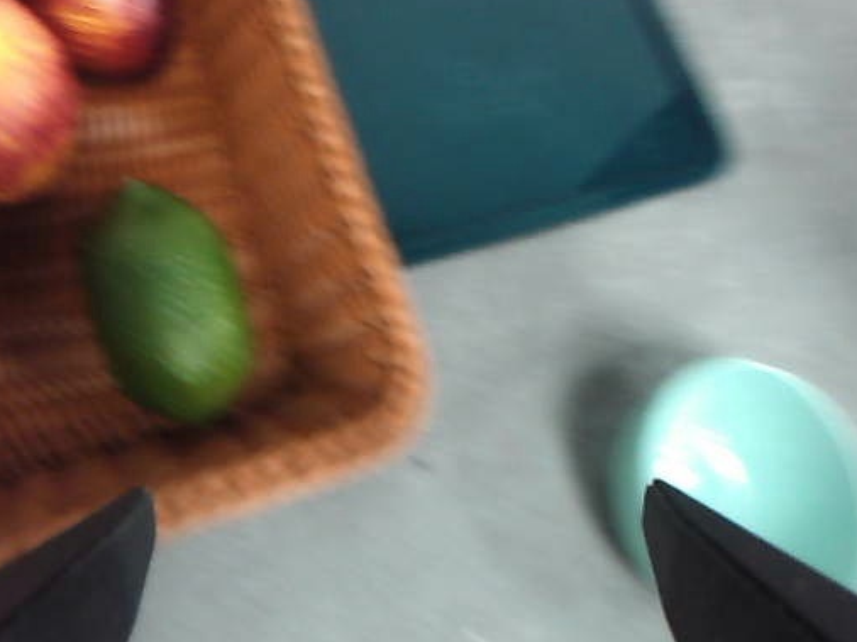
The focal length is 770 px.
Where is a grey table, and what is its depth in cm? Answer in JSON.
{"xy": [830, 66], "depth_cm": 51.4}
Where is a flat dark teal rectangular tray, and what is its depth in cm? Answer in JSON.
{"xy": [502, 83], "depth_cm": 41.0}
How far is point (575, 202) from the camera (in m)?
0.404
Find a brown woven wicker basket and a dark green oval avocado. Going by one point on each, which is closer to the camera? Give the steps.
Brown woven wicker basket: at (341, 287), depth: about 29.6 cm
Dark green oval avocado: at (168, 304), depth: about 25.3 cm
Depths: 25.3 < 29.6
Closer: dark green oval avocado
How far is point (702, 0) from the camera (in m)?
0.488
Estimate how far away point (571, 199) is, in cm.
40.4
